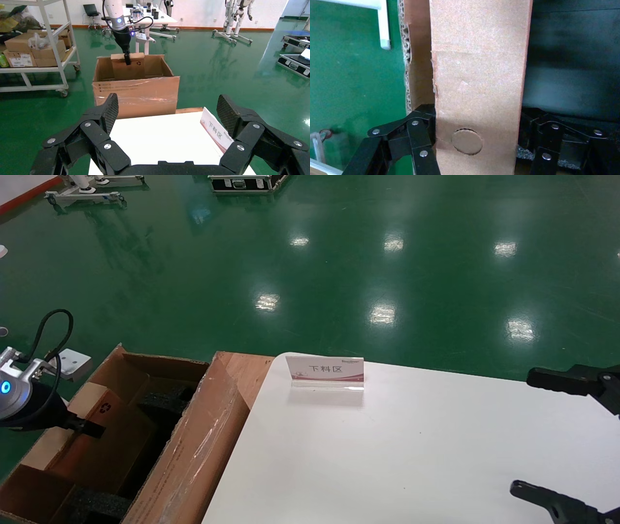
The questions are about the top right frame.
depth reading for point 464,124 (cm): 13.1
the small box at 478,85 vs point 367,82 closest: small box at 478,85
farther one between point 353,92 and point 369,21: point 353,92
viewer distance to point 338,69 (cm): 152.7
point 353,92 ↔ the small box at 478,85 distance (cm): 167.8
depth of point 482,50 (cm): 12.0
